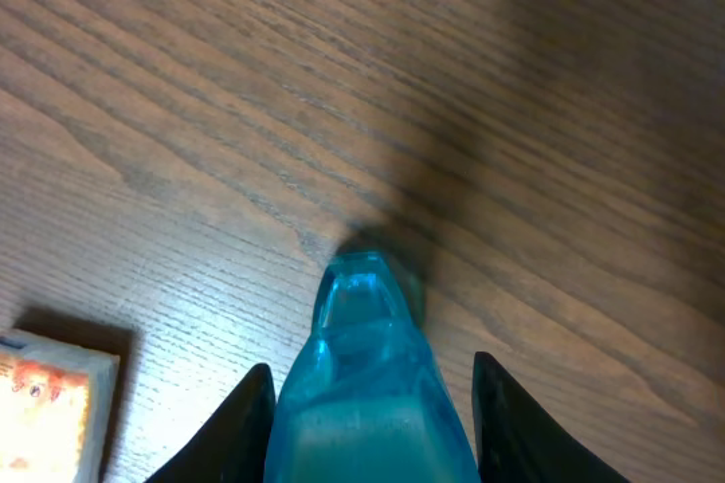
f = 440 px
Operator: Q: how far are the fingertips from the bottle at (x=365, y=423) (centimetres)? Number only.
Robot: 1.1
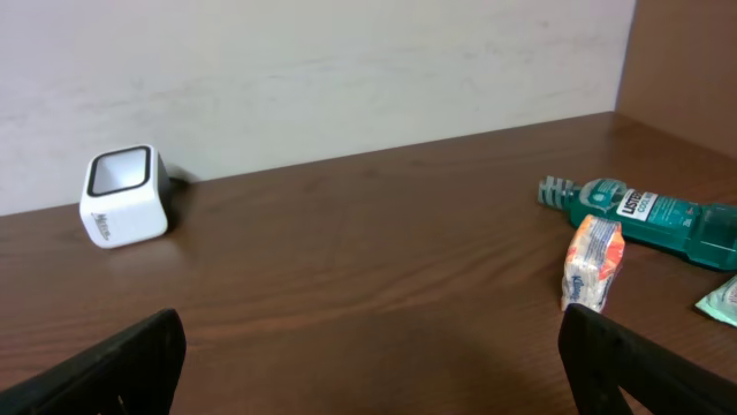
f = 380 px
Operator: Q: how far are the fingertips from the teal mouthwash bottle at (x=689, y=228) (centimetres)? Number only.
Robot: 36.7
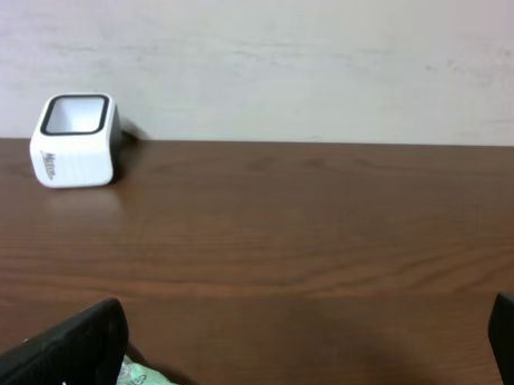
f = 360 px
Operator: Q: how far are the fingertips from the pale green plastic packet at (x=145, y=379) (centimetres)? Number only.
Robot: 18.4
